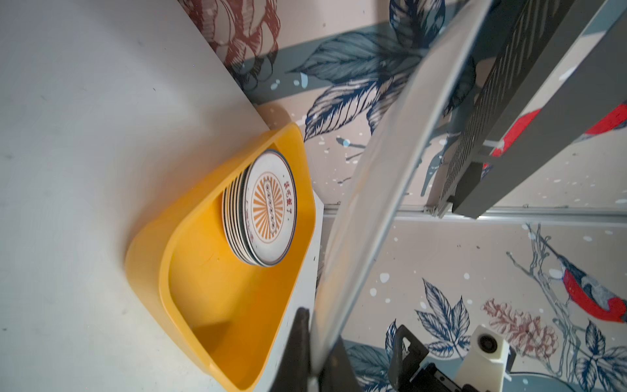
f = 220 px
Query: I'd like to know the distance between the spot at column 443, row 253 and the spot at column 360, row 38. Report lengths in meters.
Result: 0.703 m
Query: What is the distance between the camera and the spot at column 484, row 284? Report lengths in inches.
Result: 26.7 in
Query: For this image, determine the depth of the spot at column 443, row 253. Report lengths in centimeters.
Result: 74.6 cm
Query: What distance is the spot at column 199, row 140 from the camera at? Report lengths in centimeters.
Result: 29.1 cm
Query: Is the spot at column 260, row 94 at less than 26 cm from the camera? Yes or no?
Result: no
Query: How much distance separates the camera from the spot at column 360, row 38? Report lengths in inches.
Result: 12.1 in
